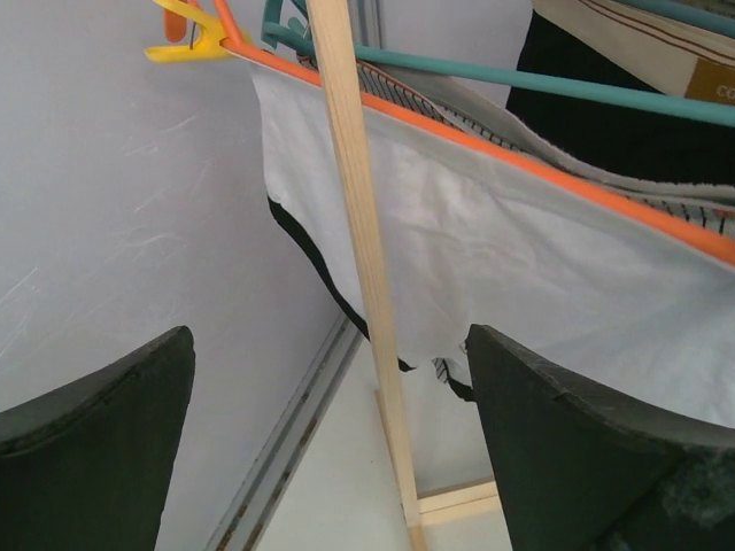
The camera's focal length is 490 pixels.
If I'm looking through this camera, how far away is point column 250, row 340? No need to be exact. -> ~0.52 m
What's the range from the camera to point column 37, row 287? No need to be exact. -> ~0.29 m
How far away from the viewer does point column 145, row 227 sit? No need to be exact. -> ~0.36 m
Point column 240, row 165 to point column 521, row 450, how far? No need to be exact. -> ~0.40 m
Okay, how far behind point column 125, row 317 does point column 240, row 165 sit? No need to be exact. -> ~0.09 m
